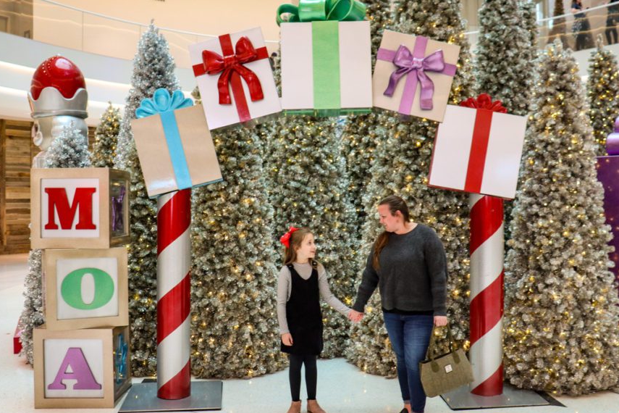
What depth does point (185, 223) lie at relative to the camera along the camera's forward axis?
4.44m

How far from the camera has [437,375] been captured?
3711mm

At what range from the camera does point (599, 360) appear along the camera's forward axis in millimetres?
4489

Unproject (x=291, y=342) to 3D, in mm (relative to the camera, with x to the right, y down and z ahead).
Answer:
(-112, 839, 3930)

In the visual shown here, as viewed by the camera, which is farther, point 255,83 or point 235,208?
point 235,208

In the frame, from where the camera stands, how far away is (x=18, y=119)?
15623mm

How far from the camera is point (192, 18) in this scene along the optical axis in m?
19.3

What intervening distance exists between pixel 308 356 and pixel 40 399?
6.13 feet

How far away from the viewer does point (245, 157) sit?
5.03 meters

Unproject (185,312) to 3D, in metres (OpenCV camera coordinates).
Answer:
(-0.87, 0.74, 4.46)

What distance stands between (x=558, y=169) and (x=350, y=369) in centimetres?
233

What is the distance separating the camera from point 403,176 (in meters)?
4.94

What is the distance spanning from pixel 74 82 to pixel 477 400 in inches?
168

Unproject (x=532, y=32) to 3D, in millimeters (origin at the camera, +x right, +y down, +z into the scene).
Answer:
(2559, -1990, 7270)

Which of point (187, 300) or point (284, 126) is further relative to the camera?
point (284, 126)

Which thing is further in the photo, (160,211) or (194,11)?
(194,11)

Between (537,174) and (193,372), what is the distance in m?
3.04

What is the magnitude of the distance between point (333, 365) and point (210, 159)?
2223 mm

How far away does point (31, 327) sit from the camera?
17.5 feet

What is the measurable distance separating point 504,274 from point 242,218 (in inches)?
82.0

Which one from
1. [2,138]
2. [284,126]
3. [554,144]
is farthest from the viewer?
[2,138]

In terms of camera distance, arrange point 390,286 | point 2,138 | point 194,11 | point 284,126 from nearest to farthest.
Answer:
point 390,286 < point 284,126 < point 2,138 < point 194,11

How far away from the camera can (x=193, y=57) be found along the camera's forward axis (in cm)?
421
